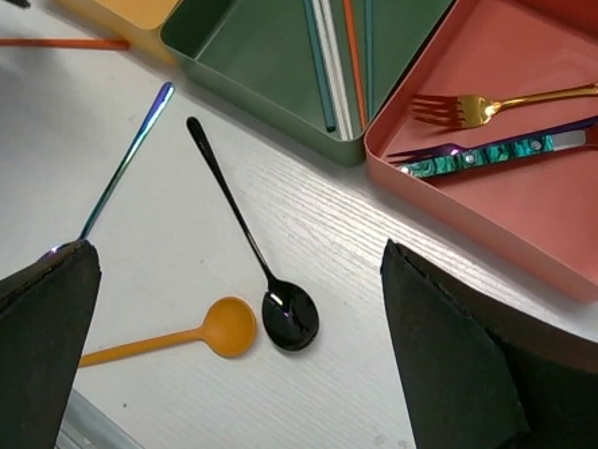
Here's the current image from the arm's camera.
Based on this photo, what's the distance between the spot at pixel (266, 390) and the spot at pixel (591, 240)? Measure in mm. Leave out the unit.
247
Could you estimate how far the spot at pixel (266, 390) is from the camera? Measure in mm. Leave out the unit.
379
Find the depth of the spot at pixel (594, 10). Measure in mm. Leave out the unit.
389
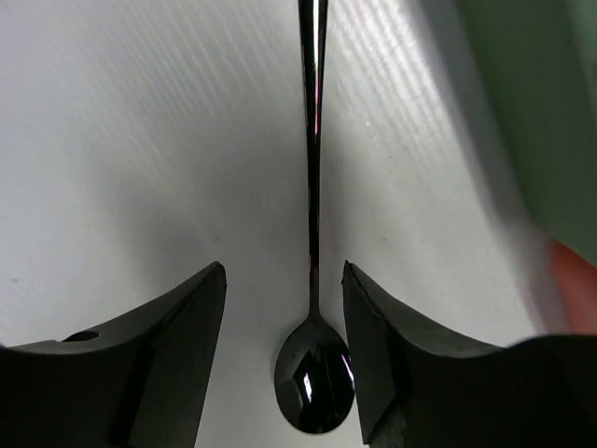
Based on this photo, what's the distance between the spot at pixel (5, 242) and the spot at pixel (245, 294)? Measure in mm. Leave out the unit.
111
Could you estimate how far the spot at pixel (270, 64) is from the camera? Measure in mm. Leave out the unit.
131
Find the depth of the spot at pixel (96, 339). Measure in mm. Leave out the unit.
71
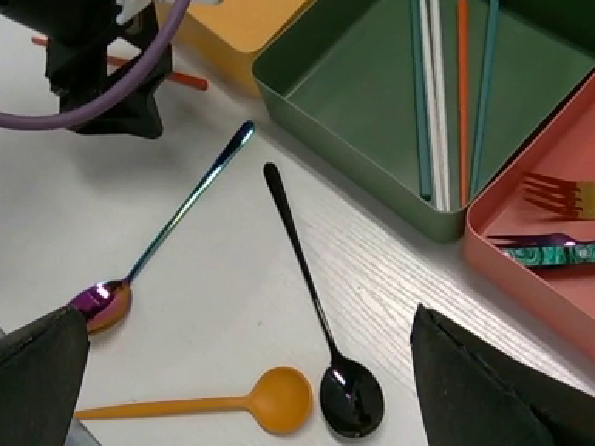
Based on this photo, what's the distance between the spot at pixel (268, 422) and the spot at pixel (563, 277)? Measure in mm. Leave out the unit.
211
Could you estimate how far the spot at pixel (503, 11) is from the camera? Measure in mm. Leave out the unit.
479
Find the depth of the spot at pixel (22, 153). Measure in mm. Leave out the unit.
510
